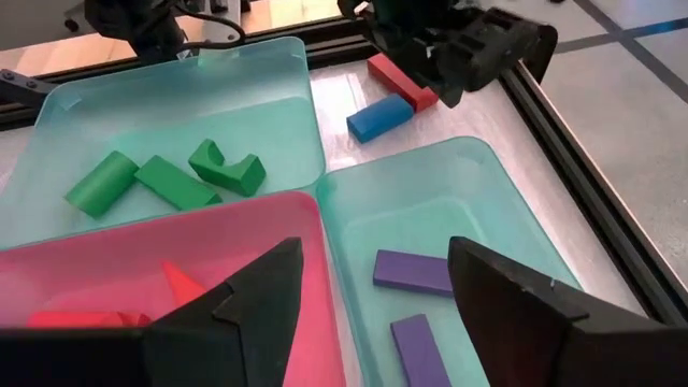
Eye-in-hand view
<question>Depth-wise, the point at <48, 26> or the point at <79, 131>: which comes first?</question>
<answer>the point at <79, 131></answer>
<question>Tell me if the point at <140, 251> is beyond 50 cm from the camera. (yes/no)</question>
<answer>no</answer>
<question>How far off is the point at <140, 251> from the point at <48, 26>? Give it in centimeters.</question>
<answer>around 264.2 cm</answer>
